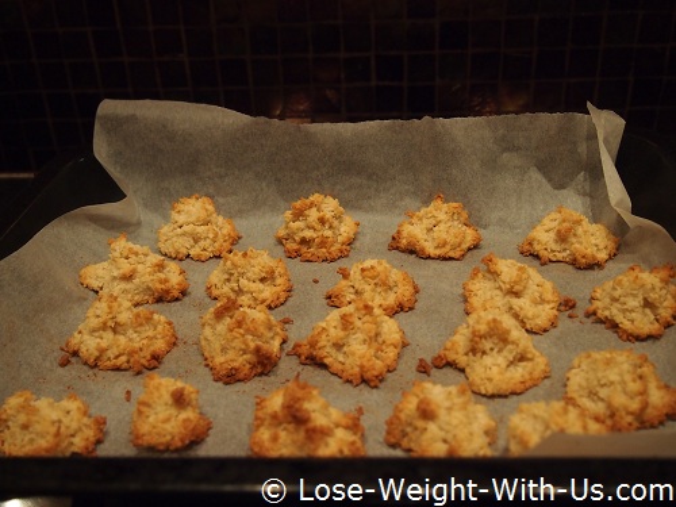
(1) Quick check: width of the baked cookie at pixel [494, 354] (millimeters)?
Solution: The baked cookie at pixel [494, 354] has a width of 50 mm.
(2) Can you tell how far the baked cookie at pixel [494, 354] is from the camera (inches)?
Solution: The distance from the camera to the baked cookie at pixel [494, 354] is 19.2 in.
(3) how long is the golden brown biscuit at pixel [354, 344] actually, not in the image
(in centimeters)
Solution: End to end, the golden brown biscuit at pixel [354, 344] spans about 5.6 cm.
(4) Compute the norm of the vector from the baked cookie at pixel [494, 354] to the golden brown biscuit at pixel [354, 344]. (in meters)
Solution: The real-world distance between the baked cookie at pixel [494, 354] and the golden brown biscuit at pixel [354, 344] is approximately 0.067 m.
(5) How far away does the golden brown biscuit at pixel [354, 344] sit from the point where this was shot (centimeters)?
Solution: The distance between the lens and the golden brown biscuit at pixel [354, 344] is 49.7 cm.
